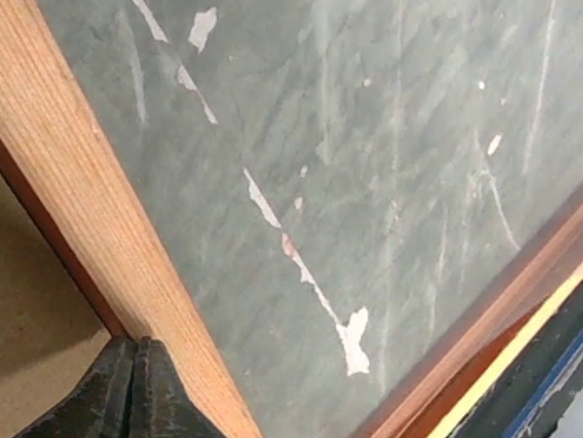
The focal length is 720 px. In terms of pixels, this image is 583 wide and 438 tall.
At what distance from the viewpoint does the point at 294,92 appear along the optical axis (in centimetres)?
17.8

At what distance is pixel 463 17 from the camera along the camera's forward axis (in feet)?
0.718

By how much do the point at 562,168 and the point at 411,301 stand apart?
9.5 centimetres

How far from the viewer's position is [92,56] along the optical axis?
0.436ft

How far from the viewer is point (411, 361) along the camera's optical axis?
0.284 m

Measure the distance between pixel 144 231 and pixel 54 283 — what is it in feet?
0.072

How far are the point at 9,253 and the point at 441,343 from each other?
8.02 inches

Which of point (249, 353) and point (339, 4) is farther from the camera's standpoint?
point (249, 353)

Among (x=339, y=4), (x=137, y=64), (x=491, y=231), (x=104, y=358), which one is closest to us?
(x=104, y=358)

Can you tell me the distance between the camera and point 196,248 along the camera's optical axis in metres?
0.173

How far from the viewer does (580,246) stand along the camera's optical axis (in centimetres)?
32.1

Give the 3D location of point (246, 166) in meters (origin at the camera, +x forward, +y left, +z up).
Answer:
(0.175, 0.011, 0.013)

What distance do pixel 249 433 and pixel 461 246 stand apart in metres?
0.122

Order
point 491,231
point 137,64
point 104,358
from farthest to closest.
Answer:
point 491,231
point 137,64
point 104,358

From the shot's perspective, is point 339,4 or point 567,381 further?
point 567,381

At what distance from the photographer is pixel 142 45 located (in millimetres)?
140

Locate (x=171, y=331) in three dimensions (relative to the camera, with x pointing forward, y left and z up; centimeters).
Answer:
(14.9, 2.5, -2.4)

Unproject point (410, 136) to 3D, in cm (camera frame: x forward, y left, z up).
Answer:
(22.3, -3.3, 2.4)

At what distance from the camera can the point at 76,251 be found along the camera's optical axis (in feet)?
0.416

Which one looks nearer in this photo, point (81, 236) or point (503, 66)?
point (81, 236)

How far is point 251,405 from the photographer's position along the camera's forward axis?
216 mm

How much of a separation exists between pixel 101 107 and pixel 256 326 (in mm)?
87
